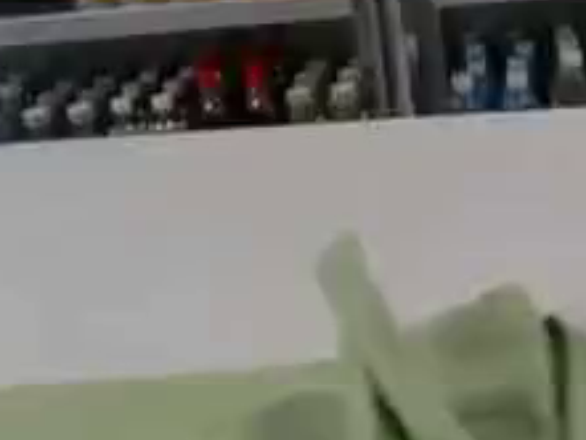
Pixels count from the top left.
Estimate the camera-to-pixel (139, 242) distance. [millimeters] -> 523
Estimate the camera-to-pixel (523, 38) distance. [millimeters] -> 1433
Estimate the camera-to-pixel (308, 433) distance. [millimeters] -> 320
